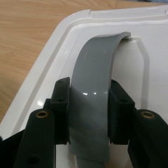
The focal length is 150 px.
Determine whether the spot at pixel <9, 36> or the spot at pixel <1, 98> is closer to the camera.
In the depth comparison of the spot at pixel <9, 36> and the spot at pixel <1, 98>, the closer one is the spot at pixel <1, 98>.
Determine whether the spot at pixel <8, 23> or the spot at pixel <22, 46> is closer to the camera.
In the depth comparison of the spot at pixel <8, 23> and the spot at pixel <22, 46>, the closer one is the spot at pixel <22, 46>.
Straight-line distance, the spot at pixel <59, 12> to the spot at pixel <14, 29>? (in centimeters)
The segment joining the spot at pixel <59, 12> and the spot at pixel <14, 29> has a length of 10.3 cm.
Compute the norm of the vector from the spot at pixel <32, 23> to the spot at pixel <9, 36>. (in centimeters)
distance from the spot at pixel <32, 23> to the spot at pixel <9, 36> is roughly 5.5 cm
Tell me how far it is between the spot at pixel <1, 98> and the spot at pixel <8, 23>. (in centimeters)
Taking depth into account, the spot at pixel <1, 98> and the spot at pixel <8, 23> are 19.7 cm apart.
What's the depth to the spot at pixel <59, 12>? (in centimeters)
From the lens, the spot at pixel <59, 12> is about 31.6 cm away.
